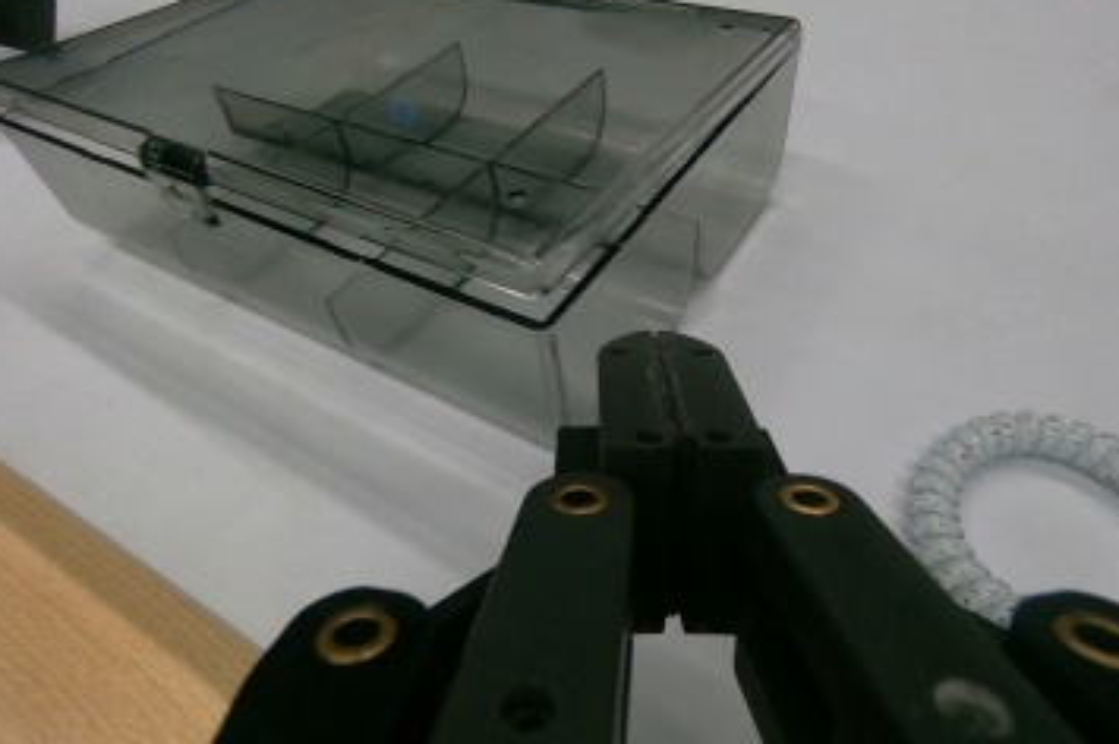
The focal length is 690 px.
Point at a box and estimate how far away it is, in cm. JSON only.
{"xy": [364, 174], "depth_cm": 21.6}
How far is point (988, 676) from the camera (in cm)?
4.8
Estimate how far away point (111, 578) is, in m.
0.156
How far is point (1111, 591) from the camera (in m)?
0.121
